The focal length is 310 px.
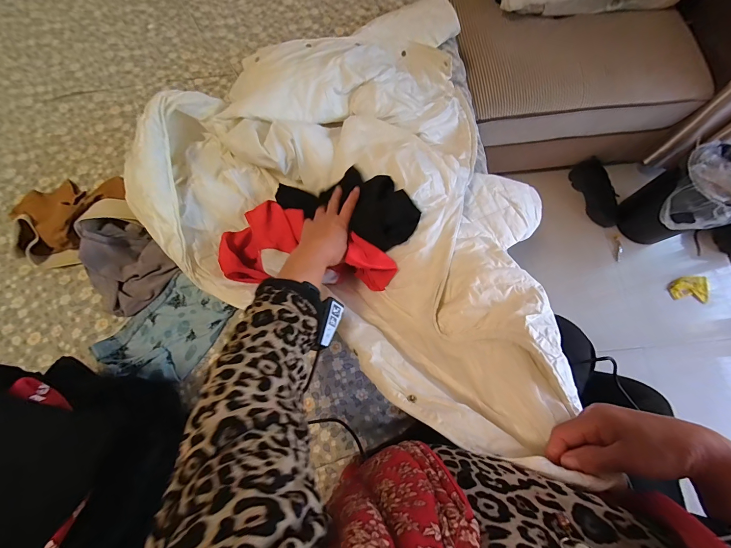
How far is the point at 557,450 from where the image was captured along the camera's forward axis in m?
0.31

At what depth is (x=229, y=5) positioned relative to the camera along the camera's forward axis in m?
0.78

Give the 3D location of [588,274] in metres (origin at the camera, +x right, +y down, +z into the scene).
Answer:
(0.859, 0.003, 1.194)

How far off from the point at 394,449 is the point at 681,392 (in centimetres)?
154.1

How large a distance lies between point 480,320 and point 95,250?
0.64 meters

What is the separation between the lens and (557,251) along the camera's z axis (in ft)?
4.04

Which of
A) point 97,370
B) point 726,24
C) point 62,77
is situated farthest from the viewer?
point 726,24

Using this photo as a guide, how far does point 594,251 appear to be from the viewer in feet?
3.86

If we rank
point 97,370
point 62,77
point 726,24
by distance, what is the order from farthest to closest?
point 726,24 → point 62,77 → point 97,370

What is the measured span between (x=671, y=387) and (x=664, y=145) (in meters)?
0.92

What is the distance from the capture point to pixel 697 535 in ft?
0.63

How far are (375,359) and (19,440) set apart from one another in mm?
393

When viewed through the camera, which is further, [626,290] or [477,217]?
[626,290]

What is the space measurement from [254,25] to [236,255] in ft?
2.08

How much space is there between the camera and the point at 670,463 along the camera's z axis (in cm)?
25.8

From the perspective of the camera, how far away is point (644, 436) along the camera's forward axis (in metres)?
0.27

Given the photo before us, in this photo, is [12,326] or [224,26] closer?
[12,326]

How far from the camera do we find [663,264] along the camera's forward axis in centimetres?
120.5

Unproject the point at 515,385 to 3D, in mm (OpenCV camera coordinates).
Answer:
(177, 131, 366)

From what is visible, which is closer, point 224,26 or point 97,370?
point 97,370

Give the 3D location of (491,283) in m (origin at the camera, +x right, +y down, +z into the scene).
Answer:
(0.175, 0.013, 0.432)

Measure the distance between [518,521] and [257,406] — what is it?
20.9 centimetres

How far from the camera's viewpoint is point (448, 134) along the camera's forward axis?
62.9 centimetres
